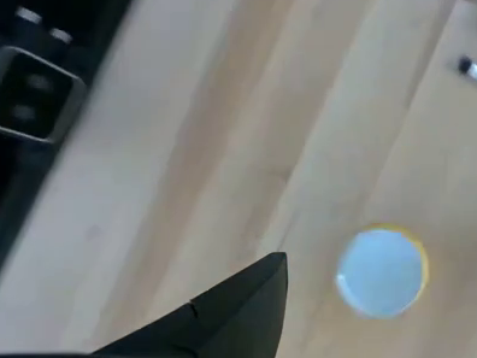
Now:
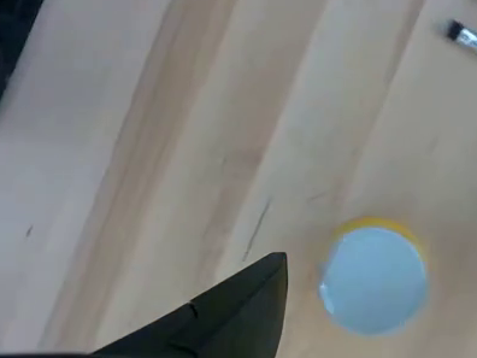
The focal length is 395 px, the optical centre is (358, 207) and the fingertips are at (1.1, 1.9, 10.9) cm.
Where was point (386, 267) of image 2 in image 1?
[392, 259]
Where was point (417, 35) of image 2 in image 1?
[432, 69]
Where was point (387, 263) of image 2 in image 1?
[392, 256]
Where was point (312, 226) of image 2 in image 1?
[335, 231]
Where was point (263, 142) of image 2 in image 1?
[294, 158]
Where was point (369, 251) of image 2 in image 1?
[379, 245]
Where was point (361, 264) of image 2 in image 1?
[372, 256]
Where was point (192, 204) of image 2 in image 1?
[230, 210]
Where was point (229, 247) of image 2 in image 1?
[260, 249]
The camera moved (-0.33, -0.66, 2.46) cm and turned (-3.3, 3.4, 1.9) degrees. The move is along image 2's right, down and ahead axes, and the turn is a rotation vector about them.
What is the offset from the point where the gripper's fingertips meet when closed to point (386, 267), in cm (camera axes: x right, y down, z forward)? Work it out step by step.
Same point in image 1: (392, 259)
Lens distortion: small
With the camera's turn undone = (392, 259) rotated by (3.3, -3.4, -1.9) degrees = (370, 235)
Parallax in y = 235 - 267 = -32 px
Pixels from centre = 235 - 207 = 28 px
Depth = (focal length · move down - pixels from centre · move ahead) / parallax = (395 · (-0.66) - 28 · 2.46) / (-32) = (-260.7 - 68.88) / (-32) = -329.58 / (-32) = 10.3 cm
Right of the camera = (x - centre x) · depth / focal length = (386 - 358) · 10.3 / 395 = 0.7 cm
Down from the camera = (y - centre y) · depth / focal length = (267 - 207) · 10.3 / 395 = 1.6 cm
From the fingertips = (right, down, depth) - fingertips = (0.7, 1.6, 10.3) - (1.1, 1.9, 10.9) = (-0.4, -0.3, -0.6) cm
Would the fingertips close on that exact spot? yes
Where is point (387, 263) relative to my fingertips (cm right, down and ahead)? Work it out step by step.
Same point in image 1: (392, 256)
Lens distortion: small
With the camera's turn undone = (392, 256) rotated by (3.3, -3.4, -1.9) degrees = (370, 232)
Parallax in y = 232 - 263 = -31 px
Pixels from centre = 232 - 207 = 25 px
Depth = (focal length · move down - pixels from centre · move ahead) / parallax = (395 · (-0.66) - 25 · 2.46) / (-31) = (-260.7 - 61.5) / (-31) = -322.2 / (-31) = 10.4 cm
Right of the camera = (x - centre x) · depth / focal length = (387 - 358) · 10.4 / 395 = 0.8 cm
Down from the camera = (y - centre y) · depth / focal length = (263 - 207) · 10.4 / 395 = 1.5 cm
From the fingertips = (right, down, depth) - fingertips = (0.8, 1.5, 10.4) - (1.1, 1.9, 10.9) = (-0.3, -0.4, -0.5) cm
Would the fingertips close on that exact spot? yes
